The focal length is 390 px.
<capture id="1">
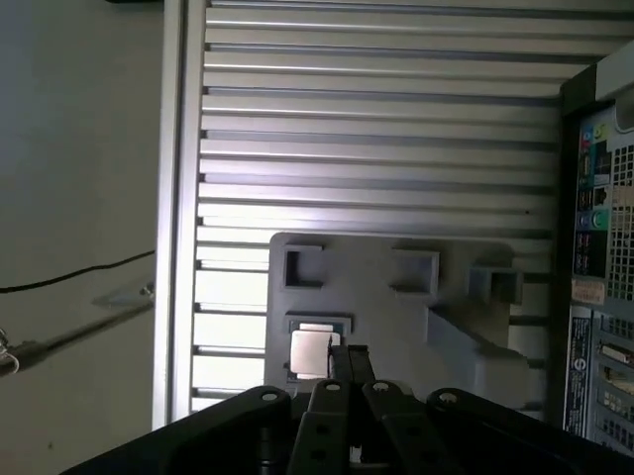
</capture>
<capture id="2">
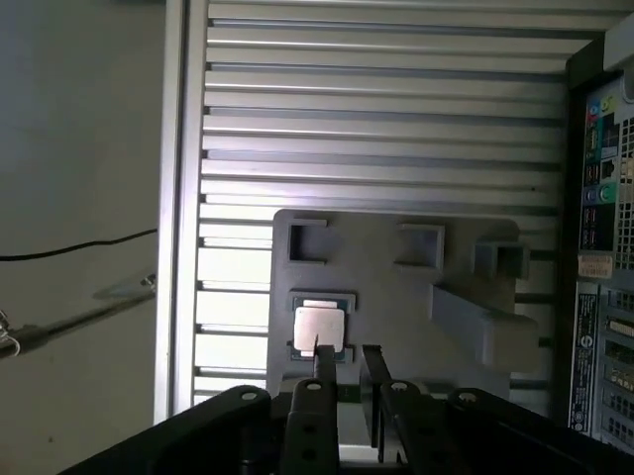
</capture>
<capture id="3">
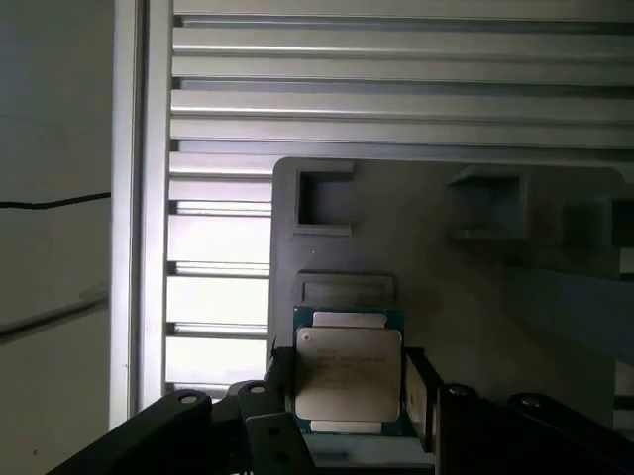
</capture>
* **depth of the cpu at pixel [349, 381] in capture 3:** 156 mm
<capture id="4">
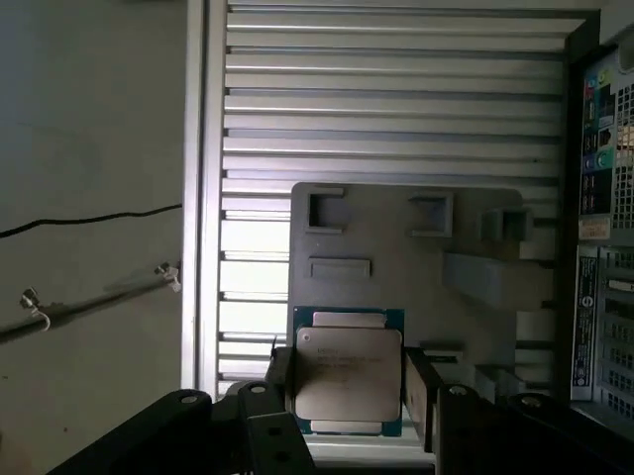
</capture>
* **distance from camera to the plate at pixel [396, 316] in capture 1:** 349 mm
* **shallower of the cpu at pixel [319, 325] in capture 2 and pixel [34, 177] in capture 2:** the cpu at pixel [319, 325] in capture 2
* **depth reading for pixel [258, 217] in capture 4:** 380 mm
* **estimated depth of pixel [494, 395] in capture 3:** 244 mm
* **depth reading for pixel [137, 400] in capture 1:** 1217 mm
